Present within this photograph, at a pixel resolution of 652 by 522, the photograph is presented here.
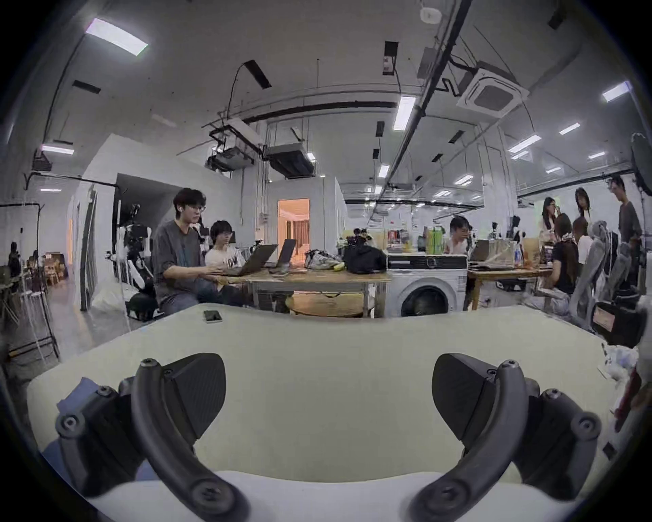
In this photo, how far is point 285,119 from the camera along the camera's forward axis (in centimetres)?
509.1

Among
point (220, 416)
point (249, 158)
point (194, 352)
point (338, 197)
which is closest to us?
point (220, 416)

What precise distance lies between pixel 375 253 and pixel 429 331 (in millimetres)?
565

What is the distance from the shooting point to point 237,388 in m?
0.364

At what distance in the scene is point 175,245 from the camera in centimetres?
104.0

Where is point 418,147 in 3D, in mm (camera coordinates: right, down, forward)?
(3861, -4796, 6637)

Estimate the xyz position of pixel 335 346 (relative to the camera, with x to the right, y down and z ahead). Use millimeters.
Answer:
(32, 286, 616)

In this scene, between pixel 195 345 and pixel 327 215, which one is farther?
pixel 327 215

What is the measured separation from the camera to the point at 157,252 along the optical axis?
95.9 cm

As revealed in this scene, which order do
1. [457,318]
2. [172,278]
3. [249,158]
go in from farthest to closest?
1. [249,158]
2. [172,278]
3. [457,318]

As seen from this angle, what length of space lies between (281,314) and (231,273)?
388 mm

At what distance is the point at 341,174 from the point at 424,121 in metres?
4.250

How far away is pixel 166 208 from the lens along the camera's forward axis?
365.7cm

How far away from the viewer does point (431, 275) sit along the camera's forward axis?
110.9cm

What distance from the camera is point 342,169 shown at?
26.346 feet

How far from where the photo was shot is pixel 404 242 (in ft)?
4.769

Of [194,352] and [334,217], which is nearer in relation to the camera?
[194,352]

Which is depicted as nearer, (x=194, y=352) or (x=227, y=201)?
(x=194, y=352)

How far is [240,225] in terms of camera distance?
18.538 feet

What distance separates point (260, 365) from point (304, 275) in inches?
25.05

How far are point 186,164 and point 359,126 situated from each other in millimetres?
5652

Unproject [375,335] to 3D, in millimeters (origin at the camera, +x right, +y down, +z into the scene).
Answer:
(188, 282, 689)

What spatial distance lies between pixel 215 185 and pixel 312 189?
3.030 meters
